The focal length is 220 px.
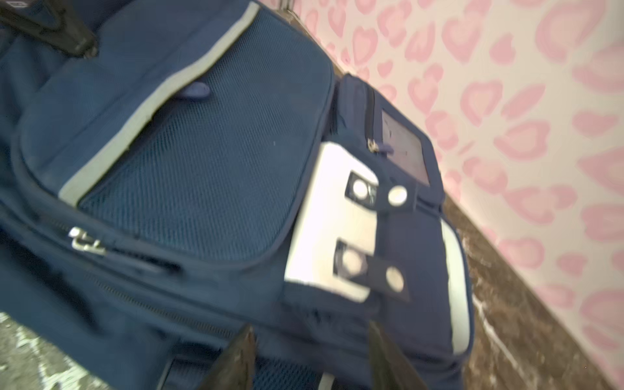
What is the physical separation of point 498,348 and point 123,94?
46.4 cm

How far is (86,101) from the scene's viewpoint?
0.404 feet

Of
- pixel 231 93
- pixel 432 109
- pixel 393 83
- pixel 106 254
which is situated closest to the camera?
pixel 106 254

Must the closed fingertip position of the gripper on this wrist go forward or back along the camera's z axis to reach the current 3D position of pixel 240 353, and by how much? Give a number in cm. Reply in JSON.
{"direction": "back", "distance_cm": 2.2}

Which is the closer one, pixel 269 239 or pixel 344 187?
pixel 269 239

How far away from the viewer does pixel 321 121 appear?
0.198 metres

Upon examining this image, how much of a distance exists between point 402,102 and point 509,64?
0.174 metres

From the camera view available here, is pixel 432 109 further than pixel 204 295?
Yes

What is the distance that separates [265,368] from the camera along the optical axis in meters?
0.128

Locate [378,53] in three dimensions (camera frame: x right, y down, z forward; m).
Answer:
(0.149, -0.291, 0.477)

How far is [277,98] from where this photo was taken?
191 millimetres

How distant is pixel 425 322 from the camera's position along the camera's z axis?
173 millimetres

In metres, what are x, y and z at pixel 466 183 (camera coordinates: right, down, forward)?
(0.303, -0.023, 0.422)

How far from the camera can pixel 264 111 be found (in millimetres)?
178

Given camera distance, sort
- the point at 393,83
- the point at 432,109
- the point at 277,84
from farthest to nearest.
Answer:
the point at 393,83
the point at 432,109
the point at 277,84

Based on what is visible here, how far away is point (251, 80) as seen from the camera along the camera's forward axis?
0.608 ft

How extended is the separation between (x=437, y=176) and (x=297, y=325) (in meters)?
0.248

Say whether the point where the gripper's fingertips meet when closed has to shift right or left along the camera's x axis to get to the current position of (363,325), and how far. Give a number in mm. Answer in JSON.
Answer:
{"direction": "right", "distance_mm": 36}

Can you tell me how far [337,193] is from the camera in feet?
0.573

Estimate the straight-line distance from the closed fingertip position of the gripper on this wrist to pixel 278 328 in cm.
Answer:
4.7

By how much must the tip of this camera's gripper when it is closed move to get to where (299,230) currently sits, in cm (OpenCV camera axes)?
(-0.6, -2.8, 5.5)

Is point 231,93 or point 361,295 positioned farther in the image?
point 231,93

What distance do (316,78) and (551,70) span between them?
1.107 ft

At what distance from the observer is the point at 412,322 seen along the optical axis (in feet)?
0.546

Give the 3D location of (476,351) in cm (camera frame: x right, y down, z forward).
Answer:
(21.1, 18.4, 27.6)

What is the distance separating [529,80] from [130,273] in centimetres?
50.0

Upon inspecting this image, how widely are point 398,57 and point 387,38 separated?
0.149 ft
